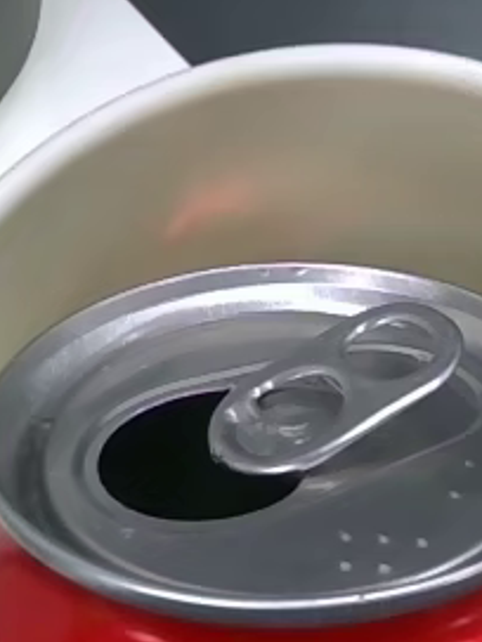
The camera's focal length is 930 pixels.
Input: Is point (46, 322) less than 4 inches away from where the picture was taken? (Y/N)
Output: N
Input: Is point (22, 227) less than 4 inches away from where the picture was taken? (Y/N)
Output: N
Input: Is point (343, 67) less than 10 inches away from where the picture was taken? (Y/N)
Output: Y
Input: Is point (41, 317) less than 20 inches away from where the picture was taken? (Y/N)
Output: Y
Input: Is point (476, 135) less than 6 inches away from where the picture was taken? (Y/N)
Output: N
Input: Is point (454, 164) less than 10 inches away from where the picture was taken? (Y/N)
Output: Y
